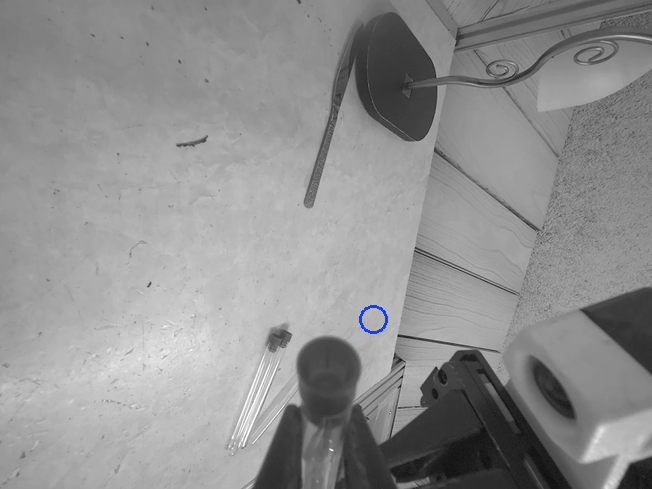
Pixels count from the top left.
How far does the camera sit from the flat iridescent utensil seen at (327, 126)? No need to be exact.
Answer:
355mm
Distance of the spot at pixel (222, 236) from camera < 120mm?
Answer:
no
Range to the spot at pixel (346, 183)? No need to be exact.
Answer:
410mm
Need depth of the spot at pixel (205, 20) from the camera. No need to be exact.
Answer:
230mm
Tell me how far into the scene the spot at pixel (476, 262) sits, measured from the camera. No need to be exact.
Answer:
631mm
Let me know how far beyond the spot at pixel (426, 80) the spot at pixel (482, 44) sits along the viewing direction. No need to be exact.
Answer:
143mm
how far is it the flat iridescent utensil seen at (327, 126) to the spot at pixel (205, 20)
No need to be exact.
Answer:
165mm
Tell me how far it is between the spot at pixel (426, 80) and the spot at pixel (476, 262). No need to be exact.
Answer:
388mm
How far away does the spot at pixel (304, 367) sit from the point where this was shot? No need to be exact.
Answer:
70mm
